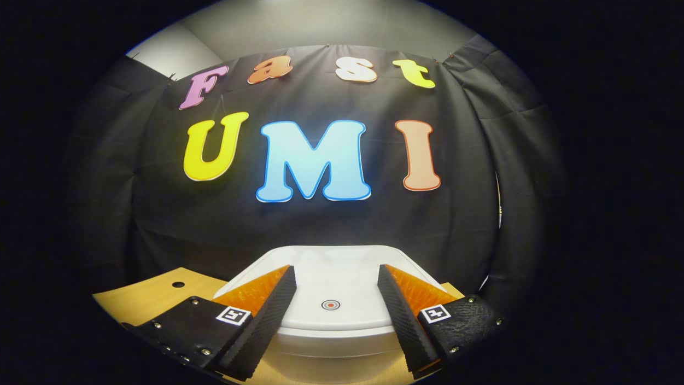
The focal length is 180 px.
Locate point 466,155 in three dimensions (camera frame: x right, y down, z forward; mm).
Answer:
(505, -174, 559)

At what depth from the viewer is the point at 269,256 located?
0.693 ft

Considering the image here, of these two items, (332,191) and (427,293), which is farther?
(332,191)

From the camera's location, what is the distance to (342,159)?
0.51 metres

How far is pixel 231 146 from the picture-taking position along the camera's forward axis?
488mm

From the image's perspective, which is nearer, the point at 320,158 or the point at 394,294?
the point at 394,294

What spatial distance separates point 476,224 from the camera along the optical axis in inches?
20.95

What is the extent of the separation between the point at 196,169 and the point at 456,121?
104.7 centimetres

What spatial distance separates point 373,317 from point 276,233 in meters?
0.46

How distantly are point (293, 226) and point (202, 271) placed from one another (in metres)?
0.46

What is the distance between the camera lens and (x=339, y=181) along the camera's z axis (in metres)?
0.51

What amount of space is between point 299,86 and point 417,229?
73.2cm

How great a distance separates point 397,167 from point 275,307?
538 mm

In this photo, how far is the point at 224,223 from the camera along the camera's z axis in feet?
1.53

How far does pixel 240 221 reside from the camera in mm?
477

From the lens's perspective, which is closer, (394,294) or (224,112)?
(394,294)

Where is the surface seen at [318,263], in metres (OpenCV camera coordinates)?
(-0.030, 0.102, 0.204)

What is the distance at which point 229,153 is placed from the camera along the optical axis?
1.593 ft

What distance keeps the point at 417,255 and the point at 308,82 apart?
2.715ft

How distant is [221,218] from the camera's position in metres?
0.47

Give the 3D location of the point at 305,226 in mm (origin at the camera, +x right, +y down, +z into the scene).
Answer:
(-108, 112, 496)
